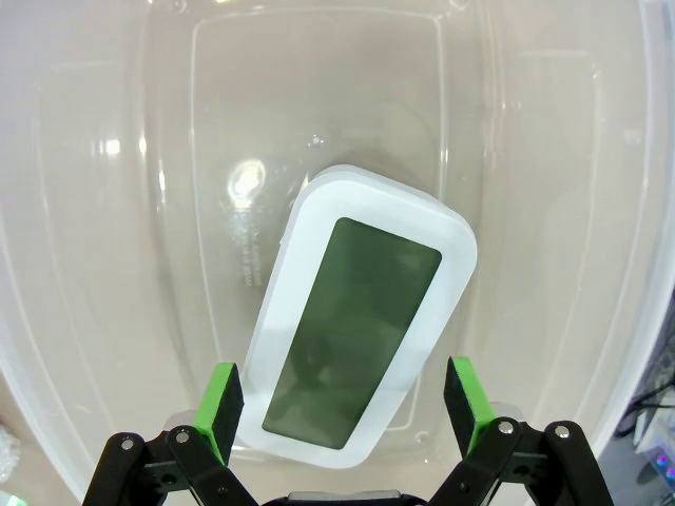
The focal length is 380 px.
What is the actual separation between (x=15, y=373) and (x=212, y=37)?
0.161 meters

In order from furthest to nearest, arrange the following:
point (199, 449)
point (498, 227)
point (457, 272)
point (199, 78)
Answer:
point (498, 227), point (199, 78), point (457, 272), point (199, 449)

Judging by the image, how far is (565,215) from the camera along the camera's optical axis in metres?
0.158

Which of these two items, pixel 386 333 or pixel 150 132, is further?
pixel 150 132

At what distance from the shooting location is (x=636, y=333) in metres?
0.089

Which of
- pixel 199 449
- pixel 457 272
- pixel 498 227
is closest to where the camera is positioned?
pixel 199 449

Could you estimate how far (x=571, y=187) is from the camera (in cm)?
15.2

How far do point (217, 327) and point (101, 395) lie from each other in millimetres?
120

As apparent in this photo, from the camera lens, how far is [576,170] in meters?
0.146

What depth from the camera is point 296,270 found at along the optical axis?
0.135m

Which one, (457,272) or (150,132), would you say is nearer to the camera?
(457,272)

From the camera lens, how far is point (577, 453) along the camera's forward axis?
0.077 m

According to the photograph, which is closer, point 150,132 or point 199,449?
point 199,449

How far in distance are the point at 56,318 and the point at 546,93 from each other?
0.307 meters

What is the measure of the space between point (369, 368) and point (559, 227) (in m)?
0.111

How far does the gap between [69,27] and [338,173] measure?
0.543 ft

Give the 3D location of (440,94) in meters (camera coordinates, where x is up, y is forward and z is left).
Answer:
(0.075, 0.159, -0.047)

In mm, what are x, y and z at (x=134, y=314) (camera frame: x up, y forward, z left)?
(-32, 200, 118)

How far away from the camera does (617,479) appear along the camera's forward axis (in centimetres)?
166.1

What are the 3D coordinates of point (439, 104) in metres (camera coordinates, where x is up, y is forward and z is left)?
(0.070, 0.161, -0.046)

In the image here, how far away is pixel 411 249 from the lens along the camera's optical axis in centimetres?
13.2

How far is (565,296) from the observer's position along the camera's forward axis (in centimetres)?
16.6

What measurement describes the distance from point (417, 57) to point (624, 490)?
118.21 inches
